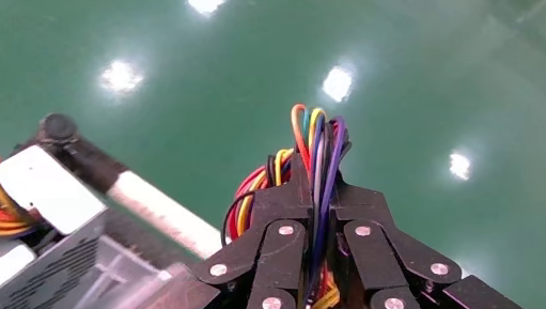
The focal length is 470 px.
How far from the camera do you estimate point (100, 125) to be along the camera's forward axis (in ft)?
5.02

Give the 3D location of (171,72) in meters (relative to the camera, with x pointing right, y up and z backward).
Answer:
(-0.386, 0.313, -1.799)

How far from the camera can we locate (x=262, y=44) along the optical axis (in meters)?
2.15

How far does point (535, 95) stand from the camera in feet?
10.40

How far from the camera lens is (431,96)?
8.347 feet

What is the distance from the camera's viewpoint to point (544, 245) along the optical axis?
7.310 feet

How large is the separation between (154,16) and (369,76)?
3.577ft

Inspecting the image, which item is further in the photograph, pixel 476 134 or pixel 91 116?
pixel 476 134

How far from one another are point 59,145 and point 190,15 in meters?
1.76

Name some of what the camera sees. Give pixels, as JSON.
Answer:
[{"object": "coloured wires", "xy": [314, 155]}]

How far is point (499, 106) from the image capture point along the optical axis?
2.83 m

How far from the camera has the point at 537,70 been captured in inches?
135.60

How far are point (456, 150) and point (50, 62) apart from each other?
188.4 centimetres

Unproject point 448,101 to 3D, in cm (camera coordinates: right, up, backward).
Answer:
(98.9, 30.1, -260.9)

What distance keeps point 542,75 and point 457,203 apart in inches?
76.13

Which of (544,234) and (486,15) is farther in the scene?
(486,15)

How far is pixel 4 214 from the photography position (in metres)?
0.26

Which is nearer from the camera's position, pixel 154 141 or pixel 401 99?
pixel 154 141
